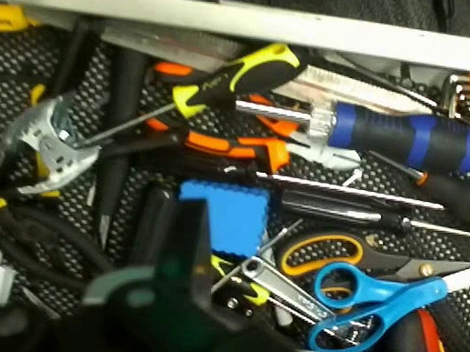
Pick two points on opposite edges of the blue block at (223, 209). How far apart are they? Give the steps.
Physical span ~ 5.2 cm
Opposite edges: (217, 250), (227, 185)
Span in the image = sqrt((227 - 217)**2 + (250 - 185)**2) = 66 px
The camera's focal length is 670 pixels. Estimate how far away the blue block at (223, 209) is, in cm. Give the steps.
Distance from the camera = focal length * physical span / span in the image = 670 * 5.2 / 66 = 52.8 cm
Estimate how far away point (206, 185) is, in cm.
52.3
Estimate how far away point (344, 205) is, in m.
0.539
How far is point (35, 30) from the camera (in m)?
0.493
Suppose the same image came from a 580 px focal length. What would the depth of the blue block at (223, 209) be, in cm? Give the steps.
Distance from the camera = focal length * physical span / span in the image = 580 * 5.2 / 66 = 45.7 cm
